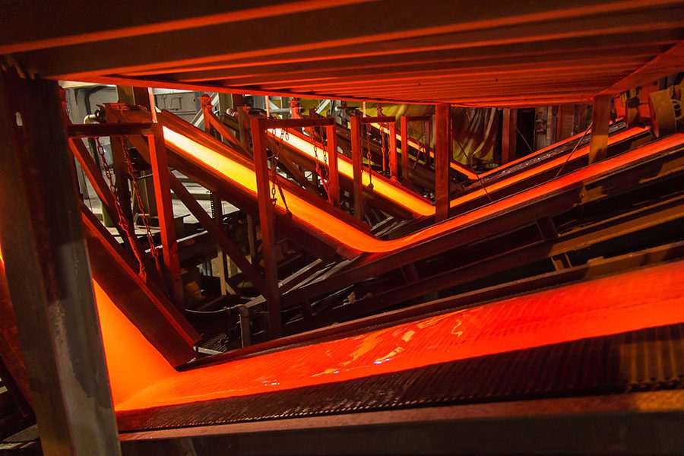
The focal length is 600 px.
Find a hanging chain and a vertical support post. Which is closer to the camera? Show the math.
Hanging chain: pixel (121, 212), depth ≈ 306.5 cm
Vertical support post: pixel (266, 225), depth ≈ 357.9 cm
Depths: 306.5 < 357.9
Closer to the camera: hanging chain
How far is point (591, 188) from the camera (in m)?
3.28
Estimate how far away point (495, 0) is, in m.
1.42
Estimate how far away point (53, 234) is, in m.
1.72
